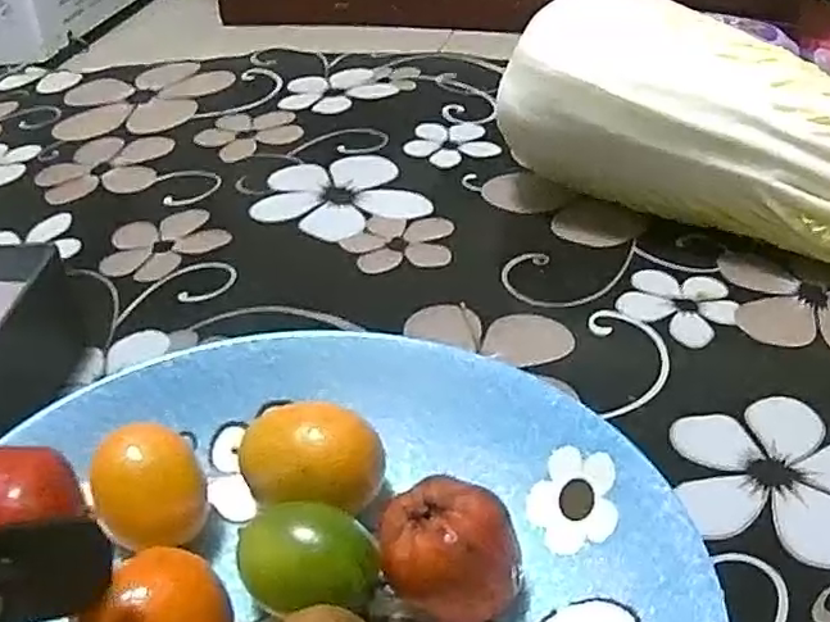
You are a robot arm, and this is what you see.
**Hey, how would you shift the green fruit near (304,552) so it ends up where the red fruit near (447,535) is? Use the camera's left/right, up/down and forward/back. No need to be exact.**
Right 3 cm, up 0 cm, back 1 cm.

**How should the blue plate near (617,575) be displaced, using the camera's left/right, up/down and forward/back directions, so that it sits where the green fruit near (304,552) is? No need to be exact.**
Left 7 cm, up 1 cm, back 0 cm.

**Does the green fruit near (304,552) span more than 1 cm in width? Write 1 for yes and 0 for no.**
1

